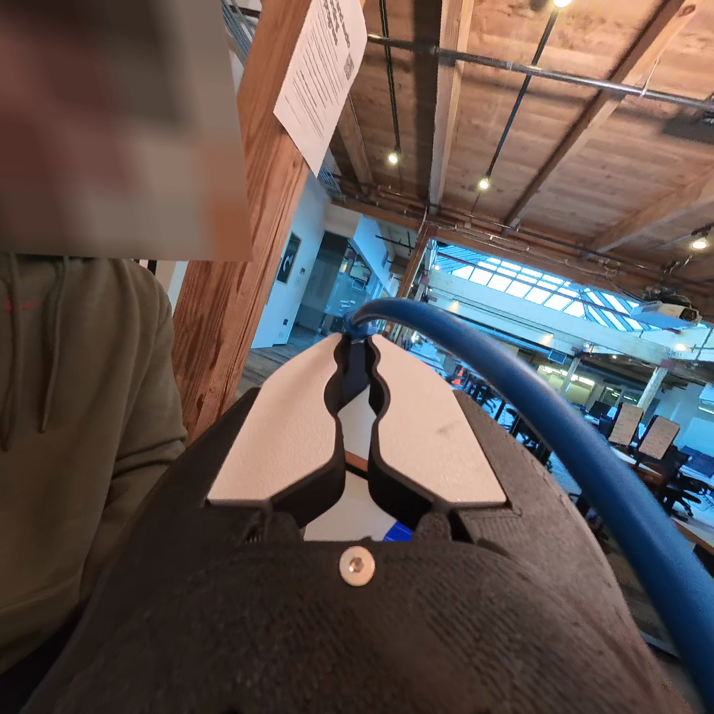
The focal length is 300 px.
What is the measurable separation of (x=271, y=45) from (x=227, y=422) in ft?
3.446

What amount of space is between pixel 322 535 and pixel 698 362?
721.3cm

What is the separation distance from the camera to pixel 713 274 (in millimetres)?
3802

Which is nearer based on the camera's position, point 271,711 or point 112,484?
point 271,711

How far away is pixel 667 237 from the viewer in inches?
150.92

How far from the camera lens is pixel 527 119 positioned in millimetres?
2947

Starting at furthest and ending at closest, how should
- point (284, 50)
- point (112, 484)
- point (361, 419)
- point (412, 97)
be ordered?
1. point (412, 97)
2. point (361, 419)
3. point (284, 50)
4. point (112, 484)

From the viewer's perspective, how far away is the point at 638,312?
4484 millimetres

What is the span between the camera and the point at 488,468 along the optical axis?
2.78 inches

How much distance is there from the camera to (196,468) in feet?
0.230

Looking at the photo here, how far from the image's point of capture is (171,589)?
47 millimetres

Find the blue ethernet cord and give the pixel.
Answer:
(540, 417)

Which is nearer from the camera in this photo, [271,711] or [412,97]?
[271,711]

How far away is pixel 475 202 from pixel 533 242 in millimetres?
1183

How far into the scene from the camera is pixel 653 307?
4235 millimetres

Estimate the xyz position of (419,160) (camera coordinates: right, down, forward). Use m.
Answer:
(0.875, -2.762, 4.209)

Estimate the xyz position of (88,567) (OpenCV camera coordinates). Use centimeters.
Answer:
(-30.8, 24.1, 34.3)

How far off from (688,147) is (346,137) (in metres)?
3.400
